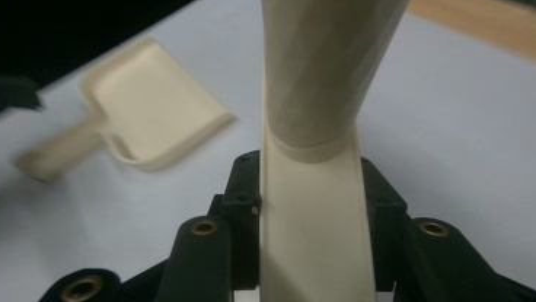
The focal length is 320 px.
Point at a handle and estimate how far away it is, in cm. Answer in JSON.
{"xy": [45, 161], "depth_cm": 28.5}
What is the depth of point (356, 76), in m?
0.059
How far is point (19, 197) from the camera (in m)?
0.290
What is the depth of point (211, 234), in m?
0.070
